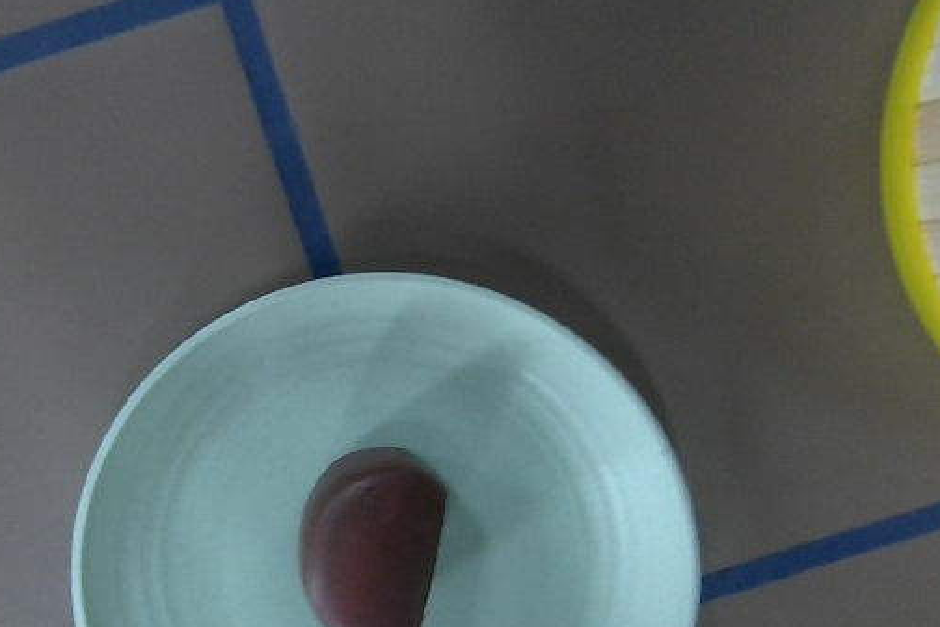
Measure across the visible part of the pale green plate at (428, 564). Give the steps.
True span ≈ 20.1 cm
Opposite edges: (73, 564), (697, 564)
Apparent span = 697 - 73 = 624 px
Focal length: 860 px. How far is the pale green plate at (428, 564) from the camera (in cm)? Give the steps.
Distance = focal length * true span / apparent span = 860 * 20.1 / 624 = 27.7 cm
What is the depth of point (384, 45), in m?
0.275
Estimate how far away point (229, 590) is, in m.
0.298
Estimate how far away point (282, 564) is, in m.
0.297
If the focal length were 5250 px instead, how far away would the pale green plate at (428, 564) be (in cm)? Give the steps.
Distance = focal length * true span / apparent span = 5250 * 20.1 / 624 = 169.1 cm
